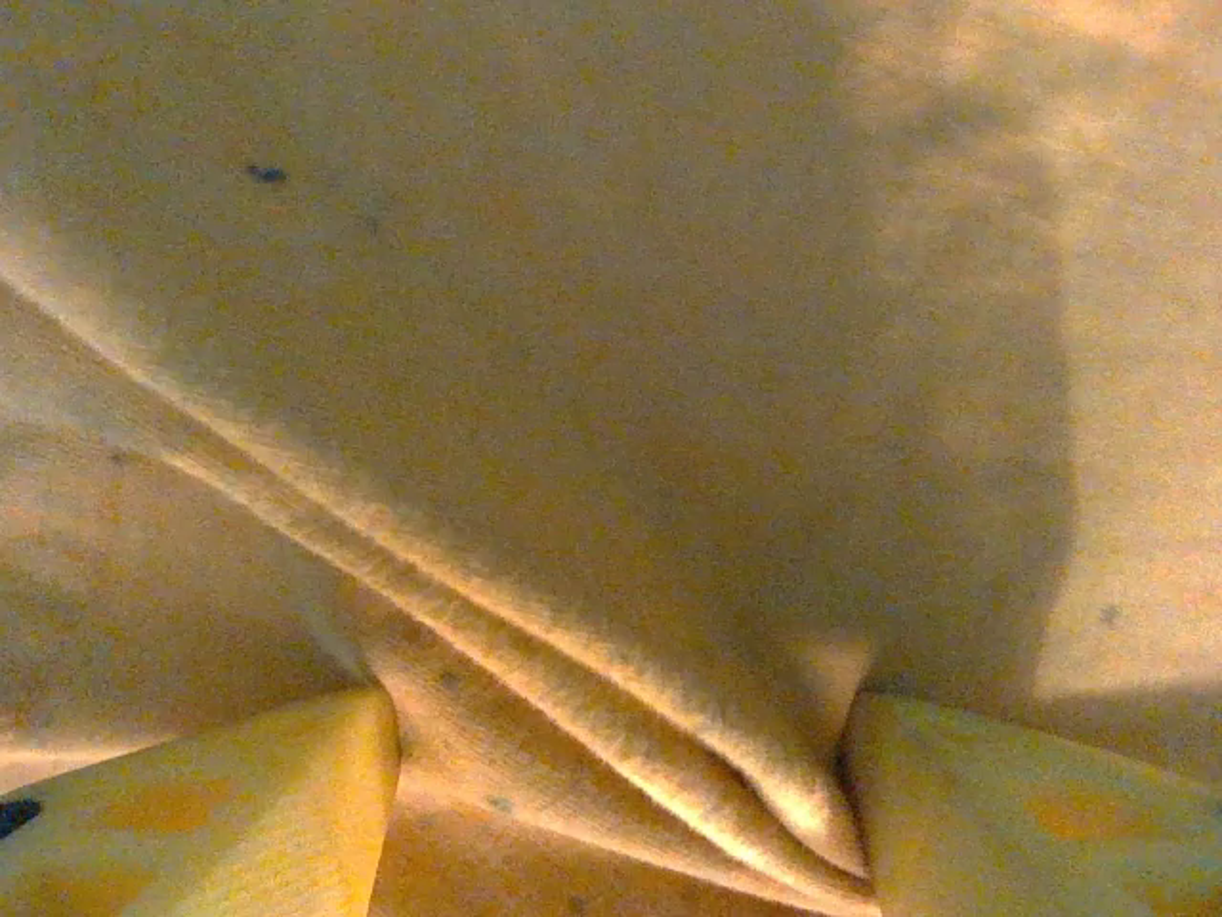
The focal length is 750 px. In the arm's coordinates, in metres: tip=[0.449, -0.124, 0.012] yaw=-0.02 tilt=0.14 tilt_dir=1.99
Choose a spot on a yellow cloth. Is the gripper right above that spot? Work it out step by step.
Yellow cloth: at (694, 371)
Spot straight below the gripper: (621, 730)
Gap right in the image ≈ 0.007 m
Gap up in the image ≈ 0.046 m
Image right, in the arm's axes = (cos(yaw), sin(yaw)) = (cos(-0.02), sin(-0.02)) = (1.000, -0.020)
Image up, in the arm's axes = (-sin(yaw), cos(yaw)) = (0.020, 1.000)
Move = gap right · image right + gap up · image up = 0.007 · (1.000, -0.020) + 0.046 · (0.020, 1.000) = (0.008, 0.046) m
New position = tip + move = (0.449, -0.124) + (0.008, 0.046) = (0.457, -0.078) m
Distance to move = √(0.008² + 0.046²) = 0.047 m
Lined up (within 0.02 m)? 0.047 ≥ 0.02, so no
